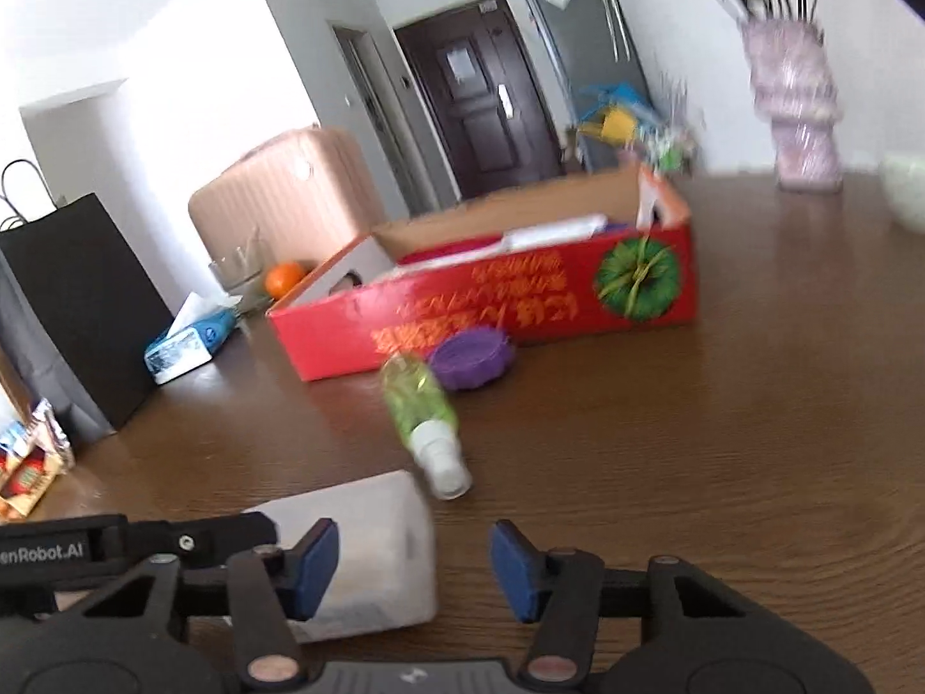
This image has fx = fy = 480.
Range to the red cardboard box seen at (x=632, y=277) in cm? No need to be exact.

27 centimetres

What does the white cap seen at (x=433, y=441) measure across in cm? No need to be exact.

2 centimetres

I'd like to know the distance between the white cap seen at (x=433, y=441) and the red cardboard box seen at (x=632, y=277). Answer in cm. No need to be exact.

17 centimetres

